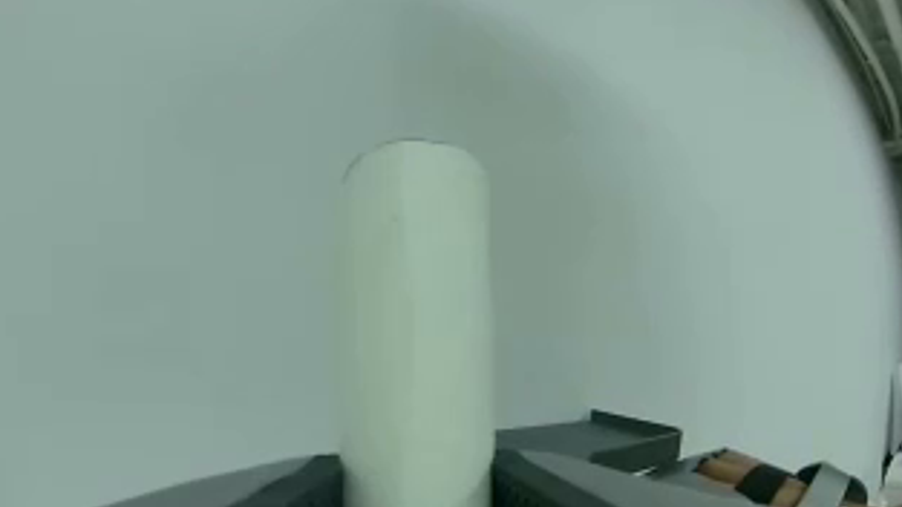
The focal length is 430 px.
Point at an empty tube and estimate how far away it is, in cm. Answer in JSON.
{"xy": [413, 329], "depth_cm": 10.3}
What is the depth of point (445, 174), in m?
0.111
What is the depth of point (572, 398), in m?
0.340
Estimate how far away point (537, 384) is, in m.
0.323
